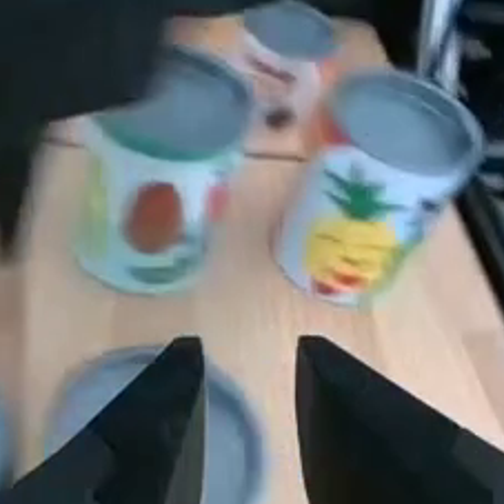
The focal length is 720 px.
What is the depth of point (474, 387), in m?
0.31
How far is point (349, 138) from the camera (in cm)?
27.3
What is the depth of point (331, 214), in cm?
29.5
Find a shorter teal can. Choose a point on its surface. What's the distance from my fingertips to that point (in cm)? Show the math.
Where the fingertips would meet: pixel (245, 364), depth ≈ 11.0 cm
Shorter teal can: pixel (165, 143), depth ≈ 26.4 cm
Ahead = object depth − fingertip depth = 26.4 − 11.0 = 15.4 cm
Right of the fingertips ≈ -1.5 cm
Down from the fingertips ≈ -5.4 cm
Straight-line distance = √(ahead² + right² + down²) = √(15.4² + (-1.5)² + (-5.4)²) = 16.4 cm
